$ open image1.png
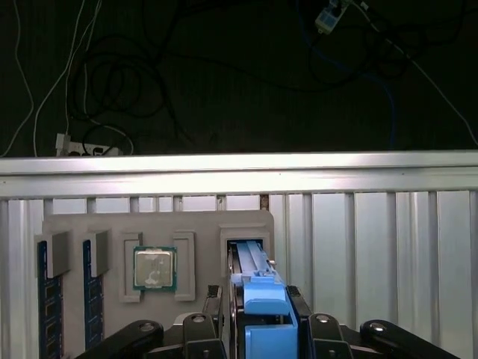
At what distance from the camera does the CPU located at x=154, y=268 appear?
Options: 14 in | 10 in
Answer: 10 in
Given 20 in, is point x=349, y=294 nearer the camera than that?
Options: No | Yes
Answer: Yes
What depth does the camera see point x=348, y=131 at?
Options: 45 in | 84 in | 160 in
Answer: 45 in
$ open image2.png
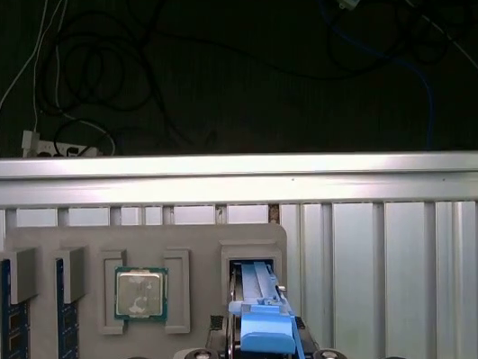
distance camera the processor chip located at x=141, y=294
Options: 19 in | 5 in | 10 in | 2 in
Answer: 10 in
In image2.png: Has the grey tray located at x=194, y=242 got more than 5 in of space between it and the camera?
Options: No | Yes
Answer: Yes
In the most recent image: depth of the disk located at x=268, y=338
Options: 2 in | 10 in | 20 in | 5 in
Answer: 5 in
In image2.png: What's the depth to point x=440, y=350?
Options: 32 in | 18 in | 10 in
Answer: 10 in
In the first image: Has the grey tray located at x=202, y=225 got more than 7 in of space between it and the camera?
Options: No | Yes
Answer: Yes
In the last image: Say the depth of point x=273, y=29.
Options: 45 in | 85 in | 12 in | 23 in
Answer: 45 in
